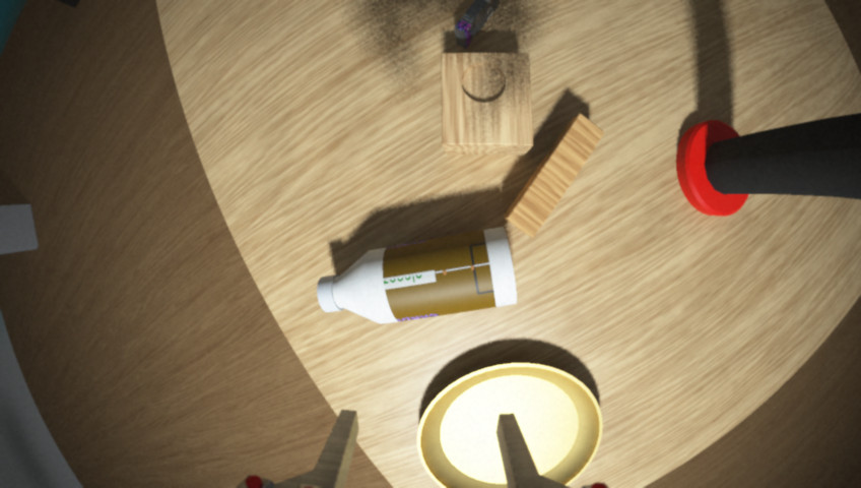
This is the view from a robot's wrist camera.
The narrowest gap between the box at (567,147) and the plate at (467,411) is 106 millimetres.
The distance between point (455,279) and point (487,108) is 122 millimetres.
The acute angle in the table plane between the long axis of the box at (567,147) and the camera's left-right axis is 55°.
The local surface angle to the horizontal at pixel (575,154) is 0°.
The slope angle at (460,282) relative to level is 2°.
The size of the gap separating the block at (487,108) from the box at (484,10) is 26 millimetres.
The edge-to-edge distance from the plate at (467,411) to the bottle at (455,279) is 55 millimetres.
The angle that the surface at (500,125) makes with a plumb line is 90°.
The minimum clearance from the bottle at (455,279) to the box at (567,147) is 6 millimetres.
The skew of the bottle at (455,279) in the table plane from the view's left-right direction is 11°.
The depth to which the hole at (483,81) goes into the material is 6 millimetres.
